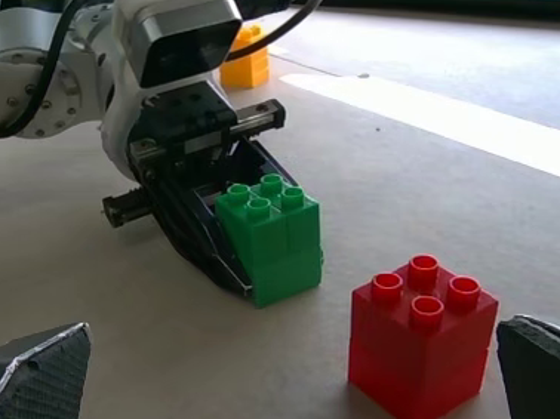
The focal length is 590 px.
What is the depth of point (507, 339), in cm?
9.3
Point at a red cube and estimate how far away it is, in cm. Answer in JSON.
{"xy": [421, 319], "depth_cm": 15.8}
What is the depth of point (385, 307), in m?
0.170
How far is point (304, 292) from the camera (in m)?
0.240
